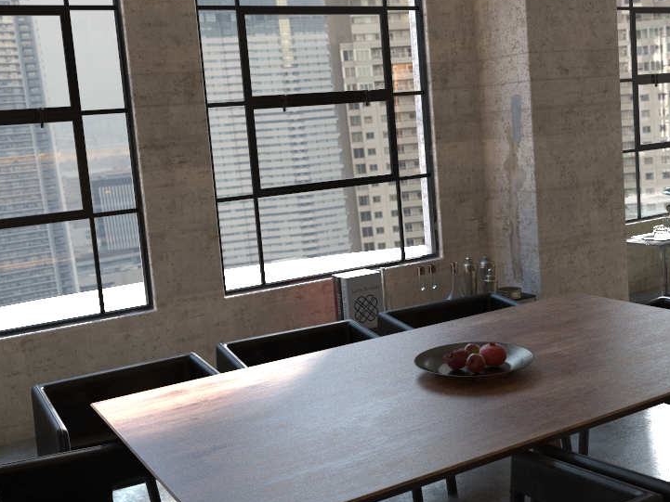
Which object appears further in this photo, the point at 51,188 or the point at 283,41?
the point at 283,41

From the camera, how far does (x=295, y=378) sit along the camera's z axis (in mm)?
3118

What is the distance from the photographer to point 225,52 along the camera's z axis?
5.39 m

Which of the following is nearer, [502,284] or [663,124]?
[502,284]

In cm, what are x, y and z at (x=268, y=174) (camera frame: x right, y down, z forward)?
(-46, -52, 561)

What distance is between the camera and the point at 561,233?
6.10 meters

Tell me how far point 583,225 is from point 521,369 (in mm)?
3493

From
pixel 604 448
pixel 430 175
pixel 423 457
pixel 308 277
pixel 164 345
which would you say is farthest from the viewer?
pixel 430 175

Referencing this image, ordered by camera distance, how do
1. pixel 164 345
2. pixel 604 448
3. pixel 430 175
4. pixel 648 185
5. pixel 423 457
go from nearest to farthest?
1. pixel 423 457
2. pixel 604 448
3. pixel 164 345
4. pixel 430 175
5. pixel 648 185

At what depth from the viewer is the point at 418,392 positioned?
2.84 meters

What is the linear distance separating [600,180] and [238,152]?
2.78m

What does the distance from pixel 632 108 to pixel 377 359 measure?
5.00m

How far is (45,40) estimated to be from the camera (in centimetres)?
485

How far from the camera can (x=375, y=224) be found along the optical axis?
607 cm

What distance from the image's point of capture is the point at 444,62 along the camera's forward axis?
615cm

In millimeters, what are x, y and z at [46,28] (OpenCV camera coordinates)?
(-1695, -1313, 4848)

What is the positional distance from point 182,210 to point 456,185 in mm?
2181

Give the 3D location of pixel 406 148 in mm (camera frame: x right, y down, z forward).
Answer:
(536, -772, 6135)

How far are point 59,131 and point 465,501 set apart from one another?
3.14 metres

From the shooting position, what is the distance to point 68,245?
5.02 metres

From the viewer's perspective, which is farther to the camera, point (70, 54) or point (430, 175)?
point (430, 175)

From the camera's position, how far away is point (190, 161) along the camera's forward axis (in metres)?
5.27

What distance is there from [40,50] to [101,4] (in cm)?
47
